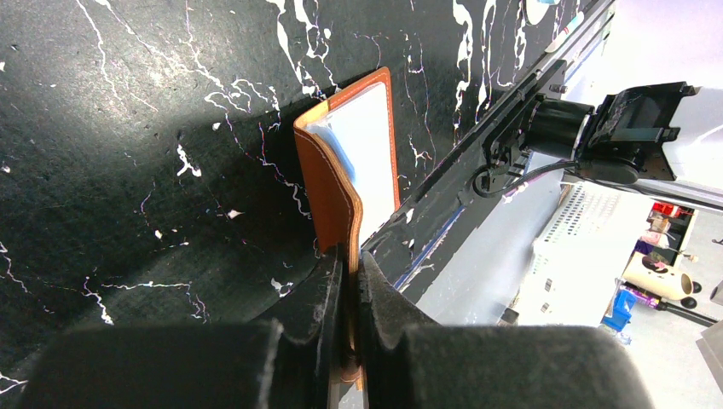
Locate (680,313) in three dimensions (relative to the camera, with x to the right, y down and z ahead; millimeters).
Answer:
(2172, 700, 2425)

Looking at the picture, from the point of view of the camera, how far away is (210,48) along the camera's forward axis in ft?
0.46

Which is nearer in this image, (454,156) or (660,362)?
(454,156)

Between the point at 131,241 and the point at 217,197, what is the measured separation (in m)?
0.04

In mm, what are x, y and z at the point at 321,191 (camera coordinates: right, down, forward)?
(-14, -7, 157)

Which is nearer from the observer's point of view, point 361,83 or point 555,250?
point 361,83

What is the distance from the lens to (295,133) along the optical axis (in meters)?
0.17

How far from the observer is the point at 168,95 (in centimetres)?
13.5

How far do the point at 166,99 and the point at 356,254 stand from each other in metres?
0.09

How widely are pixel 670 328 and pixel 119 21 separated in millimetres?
3174

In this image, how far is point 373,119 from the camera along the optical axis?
0.719 ft

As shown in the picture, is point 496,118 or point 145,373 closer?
point 145,373

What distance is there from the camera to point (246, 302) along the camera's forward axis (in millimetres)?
201

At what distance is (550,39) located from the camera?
0.41m

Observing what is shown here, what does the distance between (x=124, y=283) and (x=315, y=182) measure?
8.8 cm

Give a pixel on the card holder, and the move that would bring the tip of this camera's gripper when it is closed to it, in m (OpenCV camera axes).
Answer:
[352,149], offset (0.001, -0.051, 0.063)

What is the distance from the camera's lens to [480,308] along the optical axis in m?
0.59

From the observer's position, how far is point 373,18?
0.648 ft
